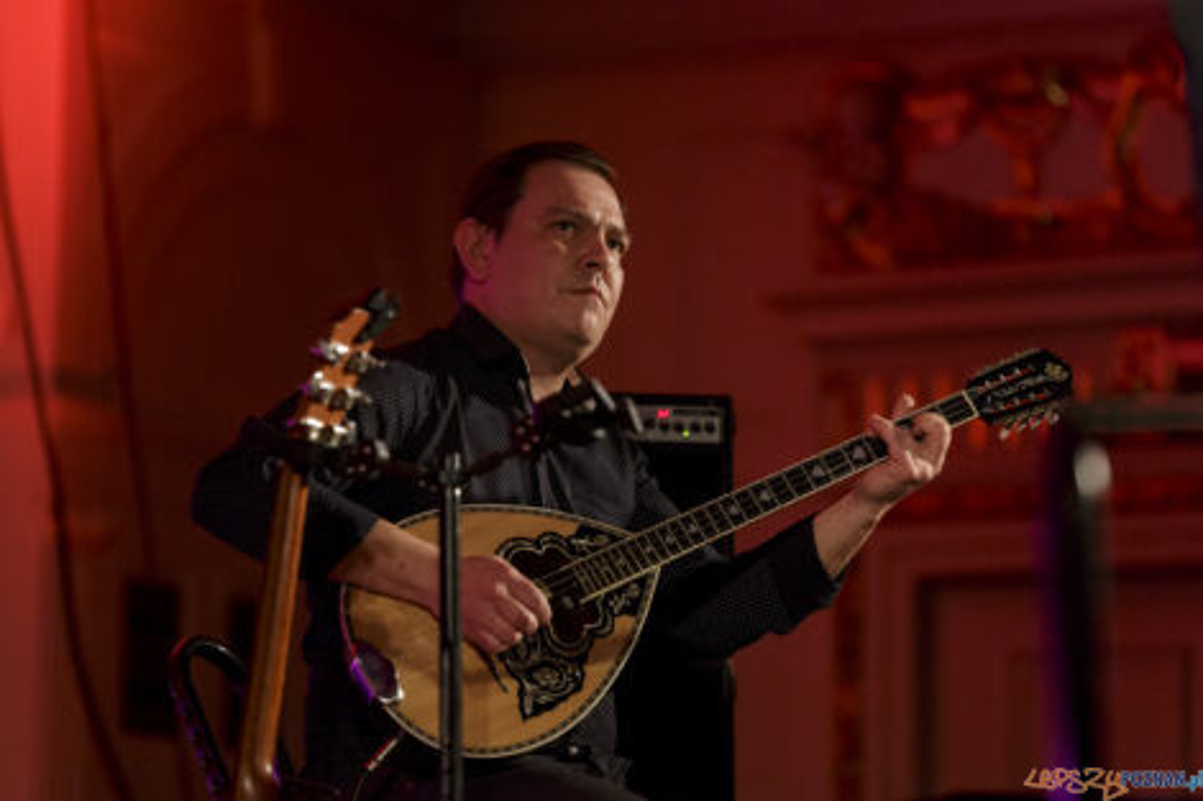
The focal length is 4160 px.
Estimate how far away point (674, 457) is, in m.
5.569
